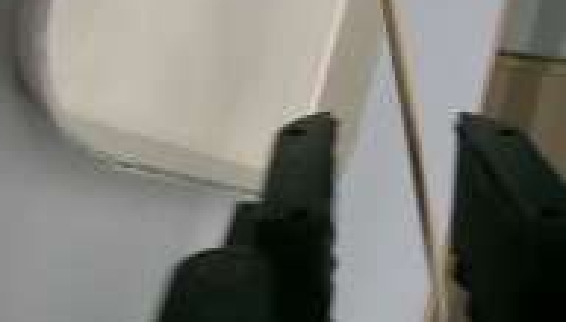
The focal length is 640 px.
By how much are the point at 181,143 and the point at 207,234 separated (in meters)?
0.04

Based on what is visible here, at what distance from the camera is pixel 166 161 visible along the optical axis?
0.580 feet

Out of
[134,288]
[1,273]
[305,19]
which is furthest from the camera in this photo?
[305,19]

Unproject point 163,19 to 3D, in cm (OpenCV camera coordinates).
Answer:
(-3.2, -3.9, 17.8)

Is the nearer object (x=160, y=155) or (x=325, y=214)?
(x=325, y=214)

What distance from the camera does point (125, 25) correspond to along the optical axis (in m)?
0.17

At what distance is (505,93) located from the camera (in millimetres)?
1340

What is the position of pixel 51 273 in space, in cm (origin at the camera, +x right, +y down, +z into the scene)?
(-5.8, 2.8, 16.9)

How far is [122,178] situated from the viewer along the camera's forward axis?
18.2 centimetres

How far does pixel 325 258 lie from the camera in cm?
7.8

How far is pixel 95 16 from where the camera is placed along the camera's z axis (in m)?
0.16

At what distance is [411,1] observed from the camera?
12.61 inches

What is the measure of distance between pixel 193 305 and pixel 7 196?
10.3 centimetres

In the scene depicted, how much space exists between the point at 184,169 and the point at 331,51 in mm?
101

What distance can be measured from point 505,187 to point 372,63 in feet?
0.60

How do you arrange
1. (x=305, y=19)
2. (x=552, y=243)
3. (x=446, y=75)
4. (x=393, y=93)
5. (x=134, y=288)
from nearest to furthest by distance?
1. (x=552, y=243)
2. (x=134, y=288)
3. (x=305, y=19)
4. (x=393, y=93)
5. (x=446, y=75)

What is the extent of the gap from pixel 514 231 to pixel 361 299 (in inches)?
11.44

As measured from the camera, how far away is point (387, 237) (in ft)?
1.20

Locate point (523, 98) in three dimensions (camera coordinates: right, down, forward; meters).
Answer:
(0.512, -0.132, 1.318)

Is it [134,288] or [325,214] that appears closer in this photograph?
[325,214]

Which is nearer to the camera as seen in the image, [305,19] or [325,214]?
[325,214]

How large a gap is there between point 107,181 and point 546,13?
4.908 ft

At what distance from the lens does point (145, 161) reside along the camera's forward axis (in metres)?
0.17
